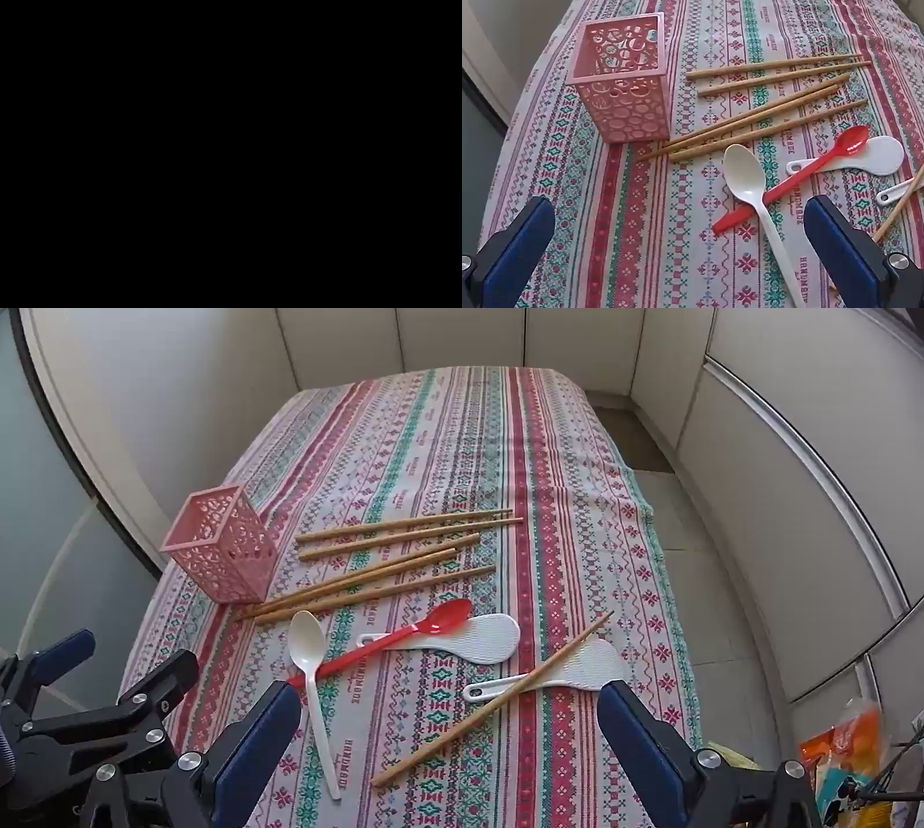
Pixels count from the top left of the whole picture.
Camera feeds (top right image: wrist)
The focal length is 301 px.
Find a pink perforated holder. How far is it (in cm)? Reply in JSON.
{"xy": [625, 82], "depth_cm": 22.8}
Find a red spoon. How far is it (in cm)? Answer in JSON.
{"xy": [804, 174], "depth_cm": 26.2}
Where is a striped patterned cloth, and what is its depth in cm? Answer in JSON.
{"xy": [727, 4], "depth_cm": 44.8}
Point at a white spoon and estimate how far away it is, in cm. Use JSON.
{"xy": [745, 174], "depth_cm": 26.3}
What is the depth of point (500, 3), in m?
0.587
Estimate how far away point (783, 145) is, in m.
0.291
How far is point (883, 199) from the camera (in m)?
0.243
